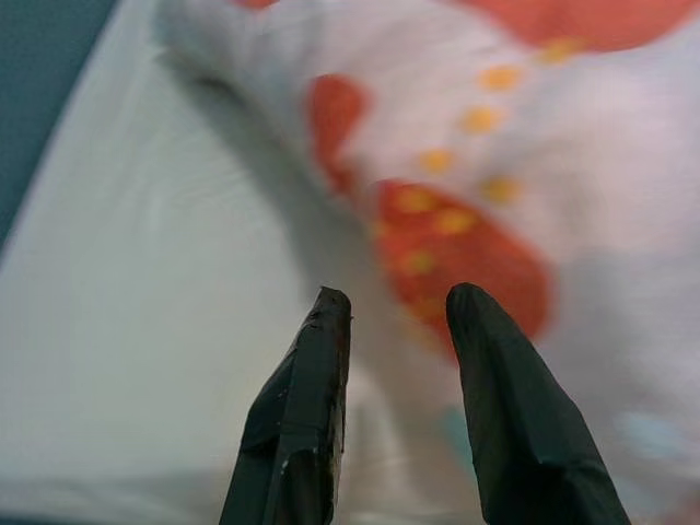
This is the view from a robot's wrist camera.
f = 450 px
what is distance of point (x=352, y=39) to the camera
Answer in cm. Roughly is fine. Roughly 21 centimeters.
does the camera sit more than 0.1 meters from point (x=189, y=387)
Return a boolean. True
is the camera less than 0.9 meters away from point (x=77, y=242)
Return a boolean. True
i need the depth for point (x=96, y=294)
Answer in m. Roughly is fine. 0.35 meters.
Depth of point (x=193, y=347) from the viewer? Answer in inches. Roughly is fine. 12 inches, roughly.
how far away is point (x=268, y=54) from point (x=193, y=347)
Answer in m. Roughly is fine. Best guess: 0.19 meters.
